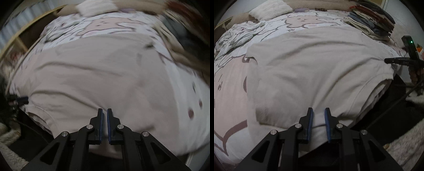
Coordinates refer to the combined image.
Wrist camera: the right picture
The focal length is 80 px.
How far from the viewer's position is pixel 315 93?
0.122m

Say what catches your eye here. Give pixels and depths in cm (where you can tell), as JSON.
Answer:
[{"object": "beige garment", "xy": [319, 63], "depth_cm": 14.5}, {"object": "white pillow", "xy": [270, 9]}, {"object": "bed", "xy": [229, 78]}, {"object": "crumpled white cloth", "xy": [240, 34]}, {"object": "stitched hem", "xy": [365, 86], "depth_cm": 13.1}]

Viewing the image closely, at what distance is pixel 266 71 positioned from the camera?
0.131m

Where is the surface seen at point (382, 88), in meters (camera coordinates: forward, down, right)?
(0.147, -0.003, 0.153)

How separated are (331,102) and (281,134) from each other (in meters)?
0.081

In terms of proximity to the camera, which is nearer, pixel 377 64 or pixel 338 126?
pixel 338 126

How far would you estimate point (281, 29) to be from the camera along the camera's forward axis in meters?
0.276

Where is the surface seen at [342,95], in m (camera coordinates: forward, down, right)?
(0.123, 0.008, 0.039)

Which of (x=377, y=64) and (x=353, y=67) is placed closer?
(x=353, y=67)

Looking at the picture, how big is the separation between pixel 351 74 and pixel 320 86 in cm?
6.7

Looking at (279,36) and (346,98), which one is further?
(279,36)

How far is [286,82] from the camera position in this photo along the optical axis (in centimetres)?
12.0

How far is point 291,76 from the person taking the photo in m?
0.126

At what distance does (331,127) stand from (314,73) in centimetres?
9.0

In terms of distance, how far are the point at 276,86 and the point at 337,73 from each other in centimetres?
10.5

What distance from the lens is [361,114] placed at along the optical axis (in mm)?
128

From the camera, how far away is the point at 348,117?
0.113 meters

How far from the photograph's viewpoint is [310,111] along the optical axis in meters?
0.100
